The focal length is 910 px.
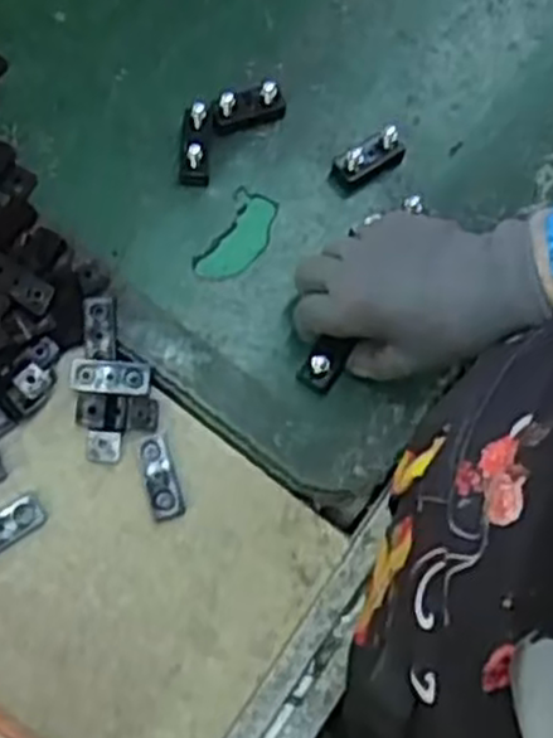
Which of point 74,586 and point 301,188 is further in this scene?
point 301,188

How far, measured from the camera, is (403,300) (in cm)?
51.1

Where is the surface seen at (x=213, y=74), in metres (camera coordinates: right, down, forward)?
(-0.044, -0.210, 0.628)

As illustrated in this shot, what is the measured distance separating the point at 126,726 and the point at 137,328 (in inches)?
8.91

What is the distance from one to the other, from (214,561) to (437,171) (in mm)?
301

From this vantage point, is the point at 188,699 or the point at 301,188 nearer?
the point at 188,699

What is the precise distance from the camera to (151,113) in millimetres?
619

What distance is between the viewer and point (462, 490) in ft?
1.371

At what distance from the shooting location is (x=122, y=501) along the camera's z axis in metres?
0.567

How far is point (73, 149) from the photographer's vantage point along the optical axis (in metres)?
0.602

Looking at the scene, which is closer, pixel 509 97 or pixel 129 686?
pixel 129 686

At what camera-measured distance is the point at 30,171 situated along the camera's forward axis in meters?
0.589

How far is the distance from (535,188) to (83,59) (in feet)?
1.081

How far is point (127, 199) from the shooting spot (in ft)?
1.968

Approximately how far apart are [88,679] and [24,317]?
0.692ft

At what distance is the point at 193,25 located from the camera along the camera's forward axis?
2.072 ft

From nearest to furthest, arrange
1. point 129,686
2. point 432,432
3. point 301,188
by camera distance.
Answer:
point 432,432
point 129,686
point 301,188

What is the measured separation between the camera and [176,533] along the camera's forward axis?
56.8cm

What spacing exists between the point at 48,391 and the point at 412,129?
31.1 centimetres

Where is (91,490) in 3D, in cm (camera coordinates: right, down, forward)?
(-11.4, 7.3, 56.7)

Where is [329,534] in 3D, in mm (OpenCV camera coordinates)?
(30, 98, 585)

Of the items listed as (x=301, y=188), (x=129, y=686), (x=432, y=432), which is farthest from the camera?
(x=301, y=188)

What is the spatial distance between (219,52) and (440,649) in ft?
1.373
